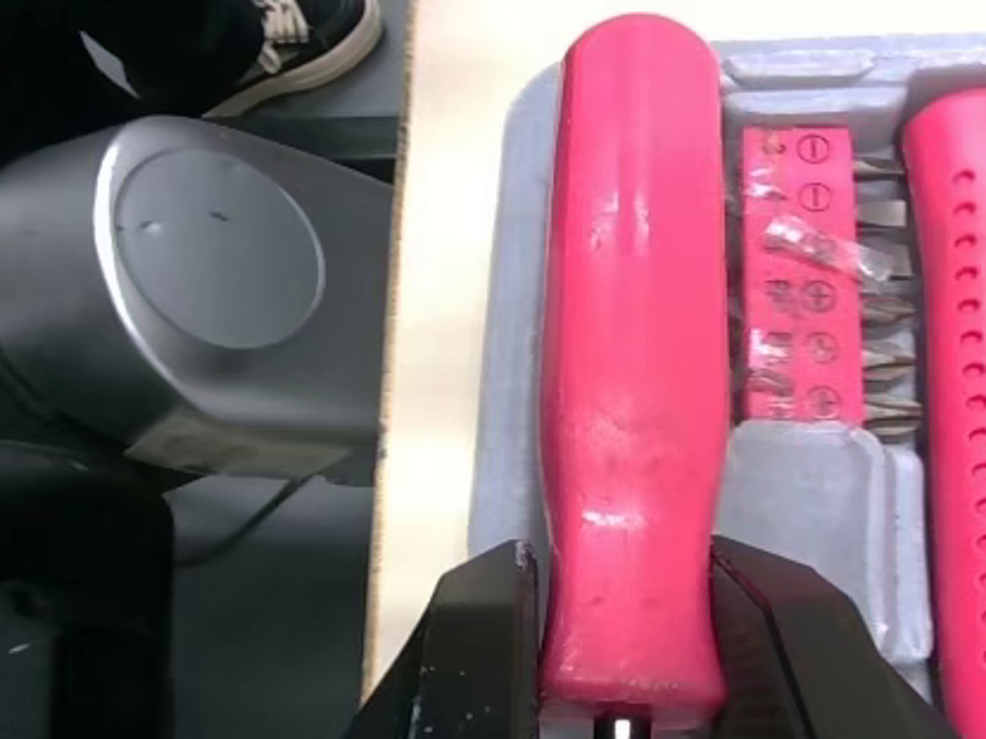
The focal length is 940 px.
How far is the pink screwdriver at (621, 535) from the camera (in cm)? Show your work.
True span ≈ 1.6 cm
Endpoints: (550, 535), (711, 535)
Apparent span = 711 - 550 = 161 px
Distance = focal length * true span / apparent span = 940 * 1.6 / 161 = 9.3 cm
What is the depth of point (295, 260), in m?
0.25
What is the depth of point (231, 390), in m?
0.24
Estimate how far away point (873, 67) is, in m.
0.13
